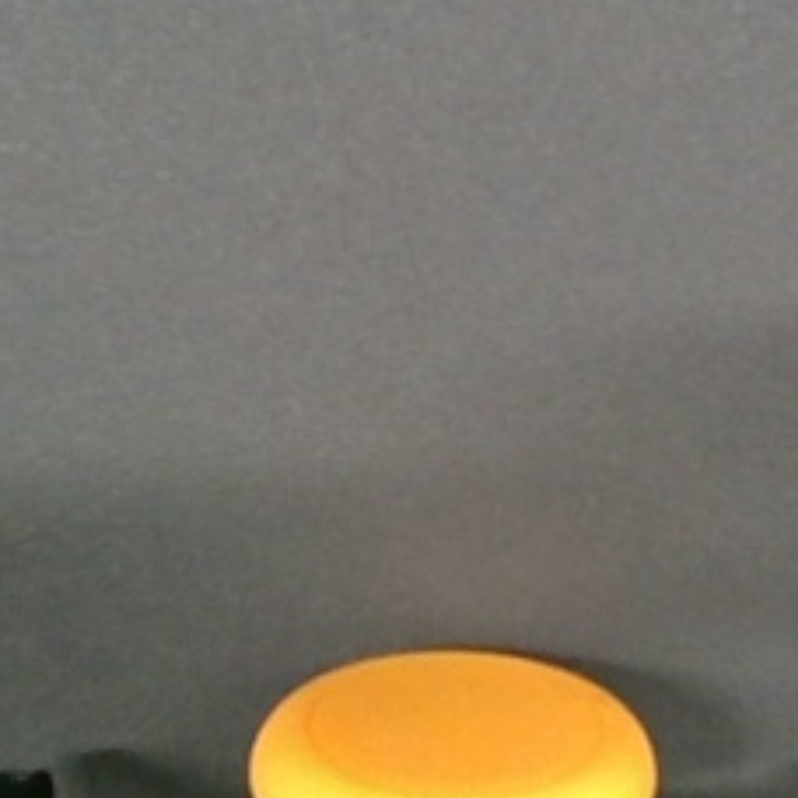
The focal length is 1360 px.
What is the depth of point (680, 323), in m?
0.146
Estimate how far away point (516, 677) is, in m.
0.147
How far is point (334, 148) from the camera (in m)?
0.143
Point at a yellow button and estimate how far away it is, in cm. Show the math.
Location: (449, 775)
Opposite edges: (250, 780), (656, 780)
Apparent span = 656 - 250 = 406 px
Real span ~ 4.0 cm
Depth = focal length * real span / apparent span = 1360 * 4.0 / 406 = 13.4 cm
